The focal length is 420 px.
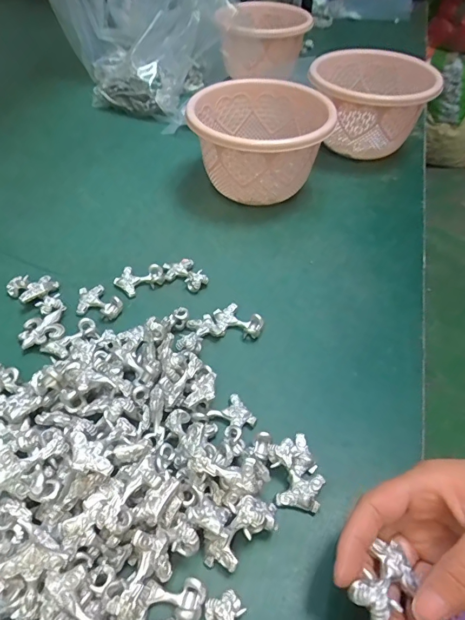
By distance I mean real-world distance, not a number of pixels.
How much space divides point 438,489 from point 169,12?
681mm

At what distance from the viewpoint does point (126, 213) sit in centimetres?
44.0

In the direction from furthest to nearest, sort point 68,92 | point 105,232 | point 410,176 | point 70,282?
1. point 68,92
2. point 410,176
3. point 105,232
4. point 70,282

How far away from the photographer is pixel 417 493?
0.203 meters

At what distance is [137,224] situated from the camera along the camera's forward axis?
428mm

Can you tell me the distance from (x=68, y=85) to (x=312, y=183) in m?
0.397

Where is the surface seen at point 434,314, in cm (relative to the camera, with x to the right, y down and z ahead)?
(66.7, 1.3, 138.6)

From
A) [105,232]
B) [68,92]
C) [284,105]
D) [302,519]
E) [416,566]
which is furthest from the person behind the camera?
[68,92]

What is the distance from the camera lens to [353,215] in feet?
1.493

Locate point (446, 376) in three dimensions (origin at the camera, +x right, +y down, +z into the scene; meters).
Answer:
(0.624, 0.193, 1.229)

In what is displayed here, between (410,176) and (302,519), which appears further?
(410,176)

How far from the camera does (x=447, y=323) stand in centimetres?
136.5

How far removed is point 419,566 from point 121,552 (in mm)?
154

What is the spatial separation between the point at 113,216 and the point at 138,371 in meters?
0.207

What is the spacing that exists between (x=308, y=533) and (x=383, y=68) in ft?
1.814

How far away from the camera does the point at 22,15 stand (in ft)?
2.635

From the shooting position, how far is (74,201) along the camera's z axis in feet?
1.486

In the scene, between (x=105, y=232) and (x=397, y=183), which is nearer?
(x=105, y=232)

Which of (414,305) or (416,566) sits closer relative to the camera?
(416,566)

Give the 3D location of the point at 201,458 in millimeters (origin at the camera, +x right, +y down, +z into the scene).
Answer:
(-17, 83, 235)

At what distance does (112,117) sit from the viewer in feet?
1.896

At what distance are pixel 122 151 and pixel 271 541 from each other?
0.467 meters

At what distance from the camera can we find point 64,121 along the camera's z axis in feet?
1.834
